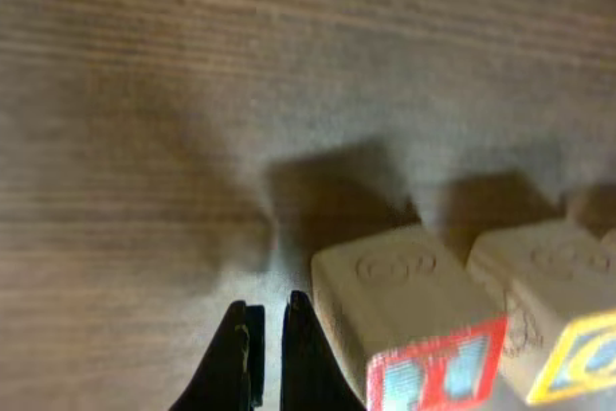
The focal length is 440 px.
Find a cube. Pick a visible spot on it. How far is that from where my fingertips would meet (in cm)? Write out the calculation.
Where the fingertips would meet: pixel (252, 324), depth ≈ 9.5 cm
Cube: pixel (588, 309), depth ≈ 9.3 cm
Ahead = object depth − fingertip depth = 9.3 − 9.5 = -0.2 cm
Right of the fingertips ≈ 7.3 cm
Down from the fingertips ≈ -0.3 cm
Total distance = √(ahead² + right² + down²) = √((-0.2)² + 7.3² + (-0.3)²) = 7.3 cm
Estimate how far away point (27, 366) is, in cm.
10.2
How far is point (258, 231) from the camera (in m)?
0.098
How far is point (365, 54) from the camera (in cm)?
8.3
